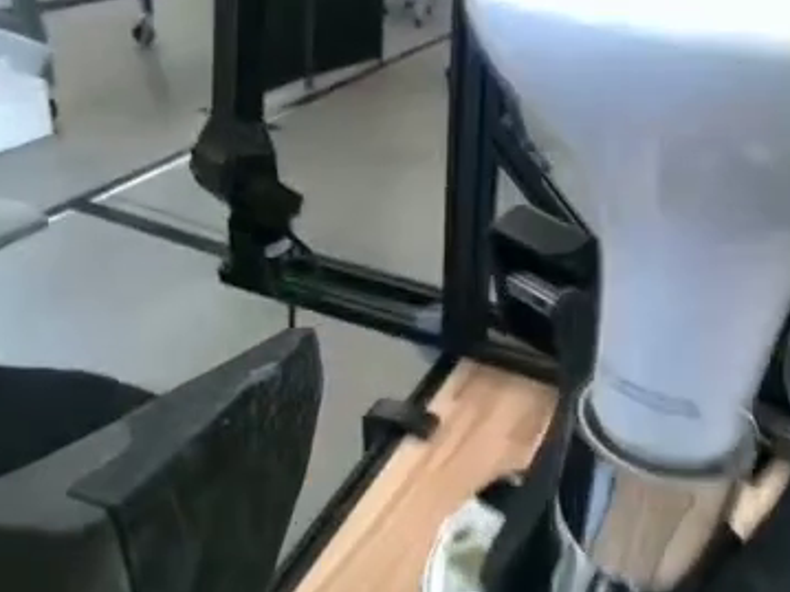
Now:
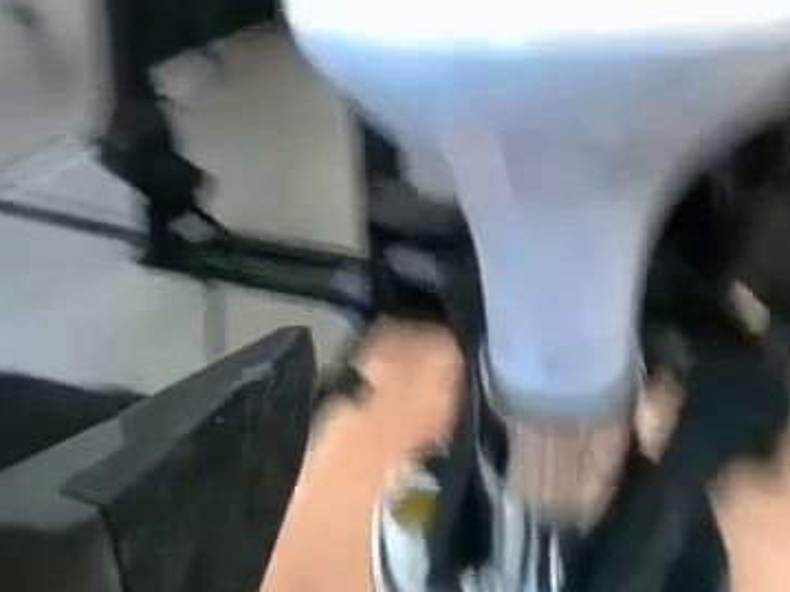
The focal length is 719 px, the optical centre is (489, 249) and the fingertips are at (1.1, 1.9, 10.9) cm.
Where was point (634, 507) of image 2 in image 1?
[715, 589]
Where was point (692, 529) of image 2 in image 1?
out of view
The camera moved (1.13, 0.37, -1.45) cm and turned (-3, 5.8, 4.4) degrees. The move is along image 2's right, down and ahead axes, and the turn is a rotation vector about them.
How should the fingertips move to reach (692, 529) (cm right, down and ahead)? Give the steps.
Match in image 1: out of view, so can't triangulate
Depth ~ 16.7 cm
Right of the camera = (x - centre x) * depth / focal length = (692 - 489) * 16.7 / 719 = 4.7 cm
Down from the camera = (y - centre y) * depth / focal length = (529 - 249) * 16.7 / 719 = 6.5 cm
From the fingertips = (right, down, depth) - fingertips = (4.7, 6.5, 16.7) - (1.1, 1.9, 10.9) = (3.6, 4.6, 5.8) cm
Is that point where the fingertips would close? no
